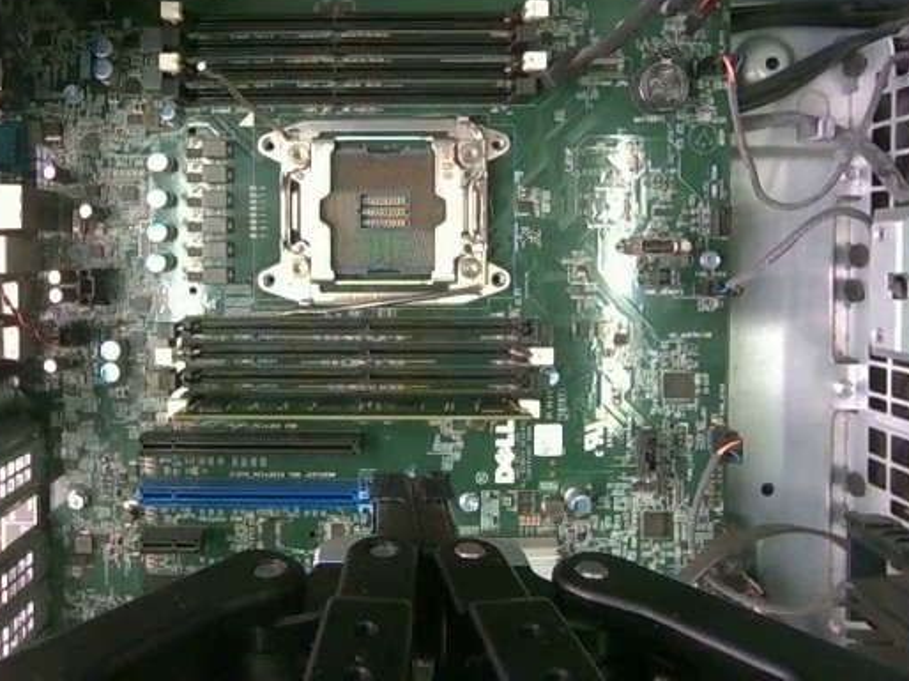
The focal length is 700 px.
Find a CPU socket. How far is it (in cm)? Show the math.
Location: (382, 207)
Endpoints: (282, 211), (487, 211)
Size in the image = 487 − 282 = 205 px
Real size ≈ 8.4 cm
Distance from the camera = focal length × real size / size in the image = 700 × 8.4 / 205 = 28.7 cm
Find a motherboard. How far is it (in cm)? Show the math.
Location: (352, 248)
Endpoints: (36, 311), (720, 288)
Size in the image = √((720 − 36)² + (311 − 288)²) = 684 px
Real size ≈ 28.2 cm
Distance from the camera = focal length × real size / size in the image = 700 × 28.2 / 684 = 28.9 cm
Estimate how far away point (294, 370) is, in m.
0.29
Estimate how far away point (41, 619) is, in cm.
28.9
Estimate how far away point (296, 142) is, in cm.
28.5
